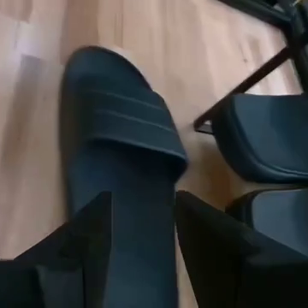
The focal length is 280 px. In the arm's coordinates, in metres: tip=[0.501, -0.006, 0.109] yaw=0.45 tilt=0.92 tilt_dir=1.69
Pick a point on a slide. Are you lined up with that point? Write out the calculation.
Slide: pixel (116, 128)
Going straight down, the gripper lands at: (75, 247)
Error right in the image ≈ 0.006 m
Error up in the image ≈ 0.068 m
Image right, in the arm's axes = (cos(yaw), sin(yaw)) = (cos(0.45), sin(0.45)) = (0.900, 0.435)
Image up, in the arm's axes = (-sin(yaw), cos(yaw)) = (-0.435, 0.900)
Move = error right × image right + error up × image up = 0.006 × (0.900, 0.435) + 0.068 × (-0.435, 0.900) = (-0.024, 0.064) m
Goal = tip + move = (0.501, -0.006) + (-0.024, 0.064) = (0.477, 0.058) m
Length of the move = √((-0.024)² + 0.064²) = 0.068 m
Lined up (within 0.02 m)? 0.068 ≥ 0.02, so no
